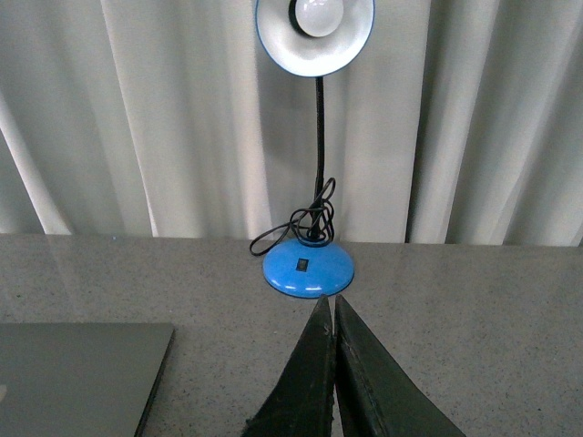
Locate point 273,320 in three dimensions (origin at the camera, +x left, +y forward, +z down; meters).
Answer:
(0.023, 0.468, 0.127)

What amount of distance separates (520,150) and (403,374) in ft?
1.909

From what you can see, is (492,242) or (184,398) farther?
(492,242)

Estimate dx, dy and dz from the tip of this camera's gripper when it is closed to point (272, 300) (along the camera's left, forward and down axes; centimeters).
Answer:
(3.4, 40.1, 8.5)

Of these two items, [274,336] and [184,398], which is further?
[274,336]

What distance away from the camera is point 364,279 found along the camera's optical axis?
0.547 metres

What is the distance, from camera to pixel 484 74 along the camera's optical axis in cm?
51.2

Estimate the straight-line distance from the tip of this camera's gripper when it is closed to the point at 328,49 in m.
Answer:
0.343

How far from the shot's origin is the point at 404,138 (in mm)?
533

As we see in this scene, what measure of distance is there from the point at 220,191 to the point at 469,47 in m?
0.434

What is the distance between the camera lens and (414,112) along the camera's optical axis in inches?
20.21

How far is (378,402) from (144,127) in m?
0.552

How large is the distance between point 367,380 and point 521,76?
57.7 centimetres

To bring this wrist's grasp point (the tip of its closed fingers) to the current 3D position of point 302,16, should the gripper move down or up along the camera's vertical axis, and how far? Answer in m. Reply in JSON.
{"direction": "up", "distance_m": 0.226}

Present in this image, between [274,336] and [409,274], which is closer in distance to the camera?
[274,336]

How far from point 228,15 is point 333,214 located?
31.6 centimetres

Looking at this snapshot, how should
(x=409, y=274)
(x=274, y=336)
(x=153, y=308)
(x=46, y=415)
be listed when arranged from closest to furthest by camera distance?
(x=46, y=415) → (x=274, y=336) → (x=153, y=308) → (x=409, y=274)

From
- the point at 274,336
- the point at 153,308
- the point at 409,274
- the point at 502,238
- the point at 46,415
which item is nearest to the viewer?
the point at 46,415

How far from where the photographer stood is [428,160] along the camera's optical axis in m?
0.561

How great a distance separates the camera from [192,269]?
56.2cm

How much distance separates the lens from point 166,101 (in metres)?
0.522

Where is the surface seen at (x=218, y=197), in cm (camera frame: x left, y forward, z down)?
(13.2, 64.9, -4.6)

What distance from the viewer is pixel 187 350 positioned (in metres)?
0.424

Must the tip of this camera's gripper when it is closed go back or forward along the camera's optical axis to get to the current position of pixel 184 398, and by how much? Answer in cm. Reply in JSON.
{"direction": "forward", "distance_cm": 27.0}

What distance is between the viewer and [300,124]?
21.74 inches

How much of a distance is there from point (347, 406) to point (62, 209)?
692 mm

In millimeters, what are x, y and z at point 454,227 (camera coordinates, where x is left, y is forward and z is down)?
(-290, 647, 8)
